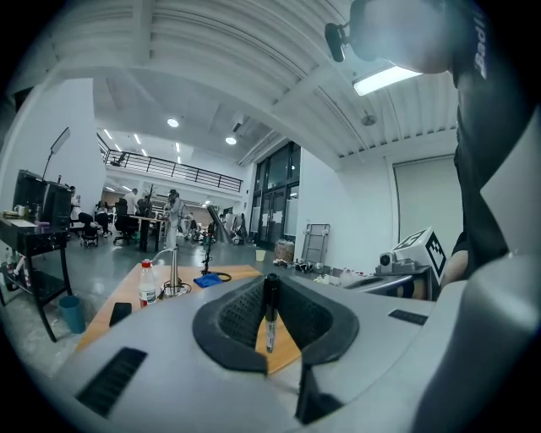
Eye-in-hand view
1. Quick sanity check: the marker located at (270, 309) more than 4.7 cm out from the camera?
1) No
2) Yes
2
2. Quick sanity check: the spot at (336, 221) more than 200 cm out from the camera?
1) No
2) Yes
2
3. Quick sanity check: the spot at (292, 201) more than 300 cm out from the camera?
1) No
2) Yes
2
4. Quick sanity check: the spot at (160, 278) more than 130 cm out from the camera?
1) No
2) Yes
1
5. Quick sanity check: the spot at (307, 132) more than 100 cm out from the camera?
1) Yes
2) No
1
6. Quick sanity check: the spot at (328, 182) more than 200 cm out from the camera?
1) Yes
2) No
1
